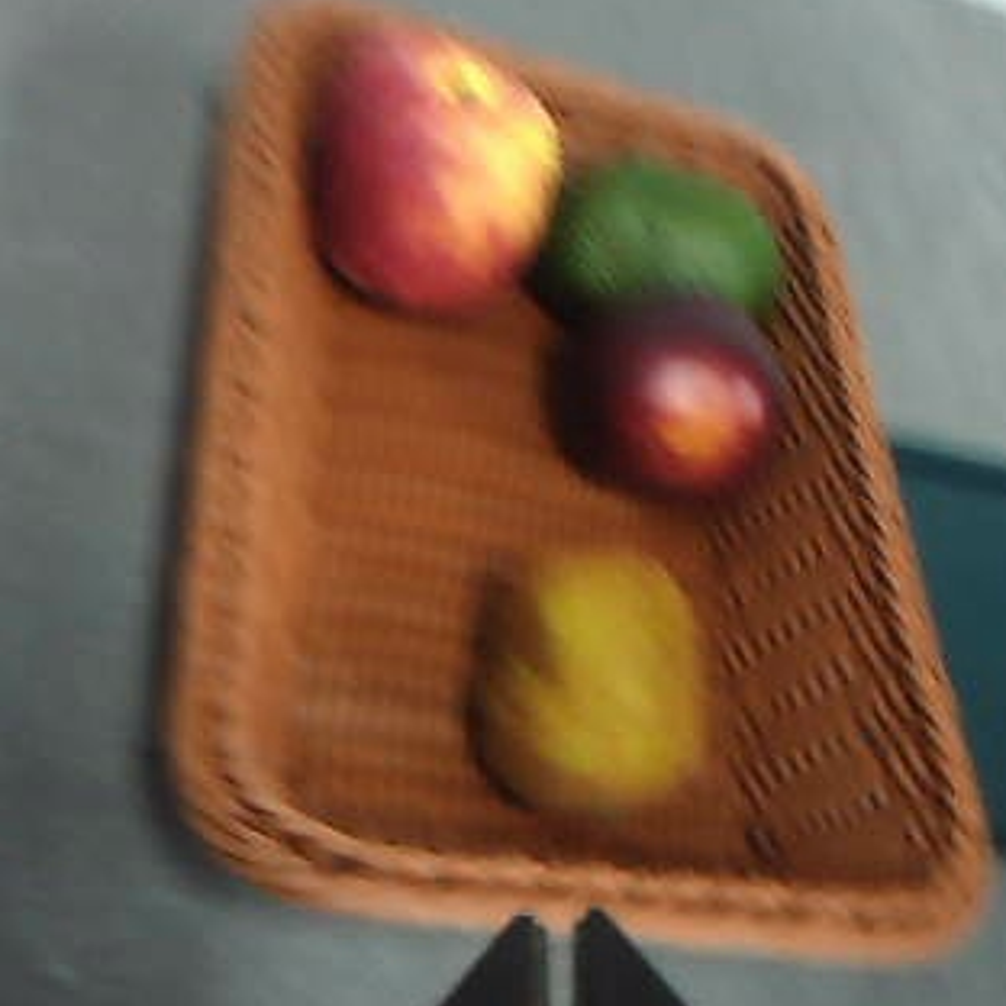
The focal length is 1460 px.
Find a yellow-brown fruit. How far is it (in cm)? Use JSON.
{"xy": [594, 675], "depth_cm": 34.2}
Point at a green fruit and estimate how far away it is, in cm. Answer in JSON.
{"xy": [659, 236], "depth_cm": 44.4}
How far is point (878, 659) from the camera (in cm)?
39.0
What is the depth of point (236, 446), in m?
0.335
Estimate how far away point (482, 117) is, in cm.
40.7
